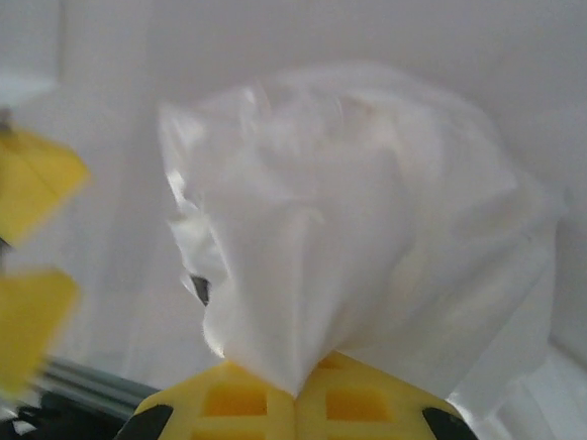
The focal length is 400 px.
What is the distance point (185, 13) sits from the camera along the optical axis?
40.4cm

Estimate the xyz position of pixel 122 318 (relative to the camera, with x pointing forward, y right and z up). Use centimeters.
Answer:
(43.5, -18.8, -10.9)

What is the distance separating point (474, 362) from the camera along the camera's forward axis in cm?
21.7

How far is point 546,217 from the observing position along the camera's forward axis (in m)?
0.22

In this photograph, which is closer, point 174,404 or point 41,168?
point 174,404

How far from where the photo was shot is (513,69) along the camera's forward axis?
240mm

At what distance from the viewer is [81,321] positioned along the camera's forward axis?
47.9 centimetres

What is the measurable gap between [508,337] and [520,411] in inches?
1.85

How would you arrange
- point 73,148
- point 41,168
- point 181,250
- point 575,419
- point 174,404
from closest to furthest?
point 174,404, point 41,168, point 575,419, point 181,250, point 73,148

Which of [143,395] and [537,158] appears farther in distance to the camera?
[143,395]

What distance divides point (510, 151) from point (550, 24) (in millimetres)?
76

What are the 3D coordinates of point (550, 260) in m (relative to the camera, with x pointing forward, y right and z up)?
(0.220, 0.143, -0.023)

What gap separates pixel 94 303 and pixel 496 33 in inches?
18.67

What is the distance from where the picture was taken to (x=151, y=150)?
0.42 meters

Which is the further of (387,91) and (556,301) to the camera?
(387,91)

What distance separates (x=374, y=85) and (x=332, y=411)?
0.25 m

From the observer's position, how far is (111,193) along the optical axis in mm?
457

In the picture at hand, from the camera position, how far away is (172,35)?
0.41 metres

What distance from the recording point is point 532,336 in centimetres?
22.2

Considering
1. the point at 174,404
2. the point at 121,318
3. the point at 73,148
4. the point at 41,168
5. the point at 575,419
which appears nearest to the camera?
the point at 174,404

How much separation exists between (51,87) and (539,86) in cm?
57.5

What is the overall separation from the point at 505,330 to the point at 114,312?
1.285ft

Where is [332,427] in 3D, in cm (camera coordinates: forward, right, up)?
(6.0, 0.6, -3.1)
